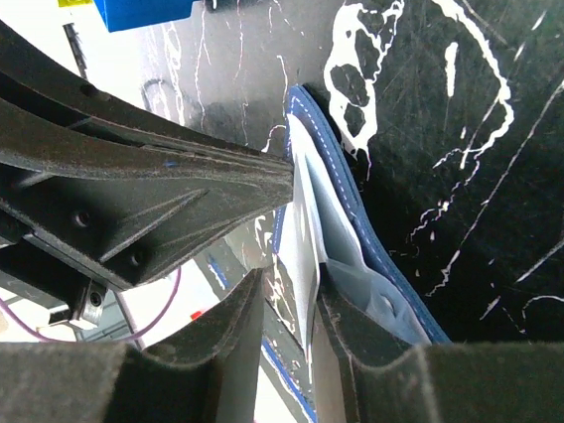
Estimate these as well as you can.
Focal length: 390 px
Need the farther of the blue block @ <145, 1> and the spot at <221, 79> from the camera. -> The spot at <221, 79>, by depth.
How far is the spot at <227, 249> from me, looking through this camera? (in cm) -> The depth is 32.0 cm.
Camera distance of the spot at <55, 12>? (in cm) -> About 56.9 cm.
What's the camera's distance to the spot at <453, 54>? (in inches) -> Close to 3.3 in.
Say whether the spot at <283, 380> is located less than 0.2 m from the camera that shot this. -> no
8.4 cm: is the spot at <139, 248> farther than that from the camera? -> yes
